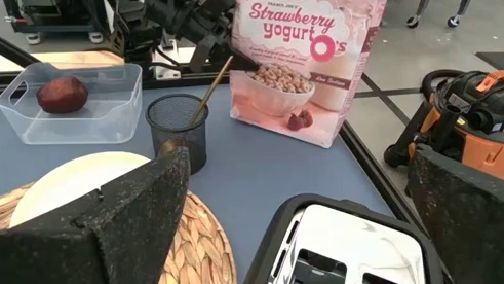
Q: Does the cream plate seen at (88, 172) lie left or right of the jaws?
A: left
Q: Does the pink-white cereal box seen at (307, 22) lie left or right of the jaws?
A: right
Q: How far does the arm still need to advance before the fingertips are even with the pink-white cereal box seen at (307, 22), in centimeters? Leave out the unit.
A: 38.9
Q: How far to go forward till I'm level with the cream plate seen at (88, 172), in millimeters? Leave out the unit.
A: 303
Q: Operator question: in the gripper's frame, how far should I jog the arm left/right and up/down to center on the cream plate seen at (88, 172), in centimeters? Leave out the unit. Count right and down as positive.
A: (-25.8, 19.7)
